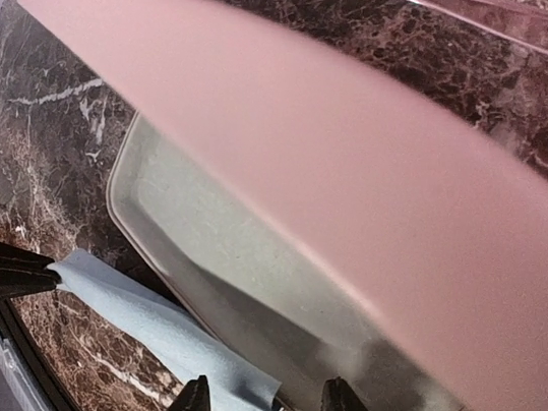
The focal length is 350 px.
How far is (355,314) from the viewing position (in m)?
0.103

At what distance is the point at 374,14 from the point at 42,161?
0.805 feet

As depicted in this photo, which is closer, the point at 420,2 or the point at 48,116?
the point at 420,2

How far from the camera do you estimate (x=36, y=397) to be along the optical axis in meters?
0.237

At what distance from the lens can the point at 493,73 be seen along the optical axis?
8.6cm

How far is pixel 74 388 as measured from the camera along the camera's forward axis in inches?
7.91

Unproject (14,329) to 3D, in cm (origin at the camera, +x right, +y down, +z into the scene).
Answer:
(-26.2, 12.3, 26.9)

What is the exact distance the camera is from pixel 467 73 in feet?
0.295

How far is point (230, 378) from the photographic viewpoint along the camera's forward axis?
0.345 feet

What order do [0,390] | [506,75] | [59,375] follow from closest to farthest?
[506,75], [59,375], [0,390]

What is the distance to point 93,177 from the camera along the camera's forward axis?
182 millimetres

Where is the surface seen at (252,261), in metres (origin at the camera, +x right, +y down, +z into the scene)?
(-0.008, 0.020, 0.123)

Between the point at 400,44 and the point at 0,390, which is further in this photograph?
the point at 0,390

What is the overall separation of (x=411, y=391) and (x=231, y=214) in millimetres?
87

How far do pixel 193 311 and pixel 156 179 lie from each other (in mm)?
61

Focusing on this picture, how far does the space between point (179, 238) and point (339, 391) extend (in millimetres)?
89

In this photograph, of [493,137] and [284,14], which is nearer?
[493,137]

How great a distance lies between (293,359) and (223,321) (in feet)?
0.098

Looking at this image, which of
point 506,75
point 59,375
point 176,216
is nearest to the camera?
point 506,75

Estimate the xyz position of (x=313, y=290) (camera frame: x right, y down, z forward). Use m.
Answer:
(0.013, 0.027, 0.110)

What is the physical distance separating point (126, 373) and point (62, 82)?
0.205 m

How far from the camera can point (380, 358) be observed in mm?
98

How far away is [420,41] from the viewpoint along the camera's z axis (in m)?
0.097
